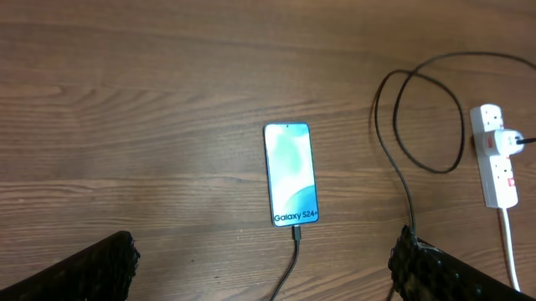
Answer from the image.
Q1. i wonder if the phone is wider than 0.05 meters
(Y/N)
A1. Y.

Q2. The phone length?
A2. 0.156 meters.

Q3. Next: the white adapter near [496, 145] or the phone, which is closer to the camera?
A3. The phone.

